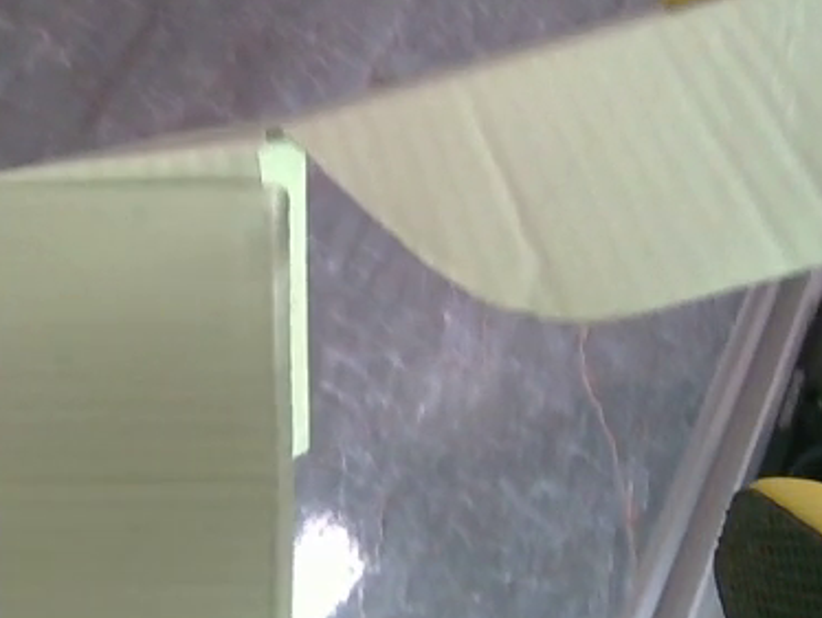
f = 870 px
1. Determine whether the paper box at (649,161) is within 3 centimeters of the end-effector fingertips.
No
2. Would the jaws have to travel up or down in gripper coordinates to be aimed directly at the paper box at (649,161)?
Up
